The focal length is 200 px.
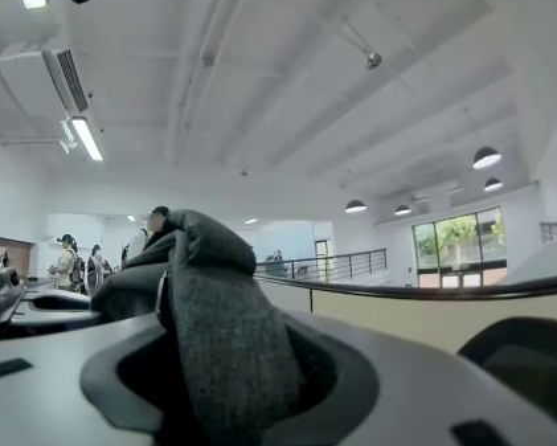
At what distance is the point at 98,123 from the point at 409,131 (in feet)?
20.142

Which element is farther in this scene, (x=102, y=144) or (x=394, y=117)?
(x=394, y=117)

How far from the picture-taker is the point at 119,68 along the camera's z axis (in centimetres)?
149.5

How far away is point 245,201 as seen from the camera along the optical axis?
16.043 ft

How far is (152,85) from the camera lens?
6.408ft

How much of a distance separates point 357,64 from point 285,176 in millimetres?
3443

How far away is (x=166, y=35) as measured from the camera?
1.363m

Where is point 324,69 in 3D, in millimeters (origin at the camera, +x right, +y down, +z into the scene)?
(780, -2214, 2499)

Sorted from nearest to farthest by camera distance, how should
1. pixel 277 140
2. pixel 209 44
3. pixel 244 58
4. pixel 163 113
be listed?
pixel 209 44
pixel 244 58
pixel 163 113
pixel 277 140

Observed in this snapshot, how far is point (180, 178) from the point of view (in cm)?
406.4

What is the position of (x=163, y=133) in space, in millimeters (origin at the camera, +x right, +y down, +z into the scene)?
(-2049, -1646, 3002)

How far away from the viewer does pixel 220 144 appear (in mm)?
3969

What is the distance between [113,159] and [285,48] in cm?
399.8

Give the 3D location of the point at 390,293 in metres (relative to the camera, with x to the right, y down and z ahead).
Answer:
(0.567, 0.349, 0.956)

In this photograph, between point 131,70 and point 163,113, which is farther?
point 163,113

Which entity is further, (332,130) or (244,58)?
(332,130)

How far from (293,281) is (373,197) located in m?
6.437

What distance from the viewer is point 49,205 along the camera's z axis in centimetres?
243.0

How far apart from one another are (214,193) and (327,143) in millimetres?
2885

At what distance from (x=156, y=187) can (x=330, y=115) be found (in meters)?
3.885

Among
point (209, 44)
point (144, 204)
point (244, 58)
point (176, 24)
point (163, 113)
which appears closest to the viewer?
point (176, 24)

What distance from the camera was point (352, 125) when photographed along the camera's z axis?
3.861 m

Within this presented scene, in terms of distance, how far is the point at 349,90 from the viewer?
2.992m
